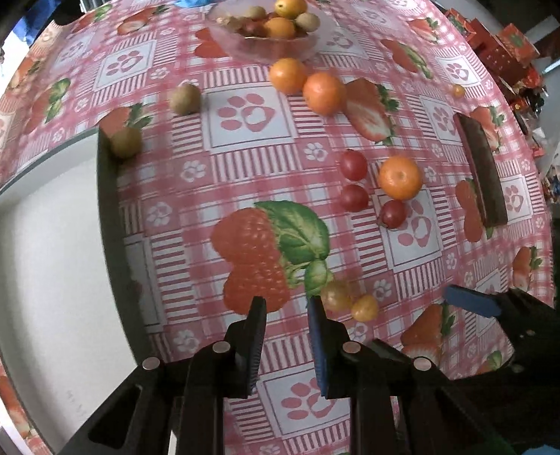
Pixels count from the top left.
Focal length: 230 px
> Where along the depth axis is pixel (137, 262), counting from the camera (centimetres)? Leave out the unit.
15.2
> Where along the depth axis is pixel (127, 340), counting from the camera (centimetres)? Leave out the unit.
10.8
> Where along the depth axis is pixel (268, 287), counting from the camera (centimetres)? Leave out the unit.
16.5
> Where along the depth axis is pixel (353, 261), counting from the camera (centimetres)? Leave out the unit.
17.9
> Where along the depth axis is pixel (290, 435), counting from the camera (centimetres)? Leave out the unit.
14.3
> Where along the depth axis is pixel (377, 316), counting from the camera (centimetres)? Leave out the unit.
17.4
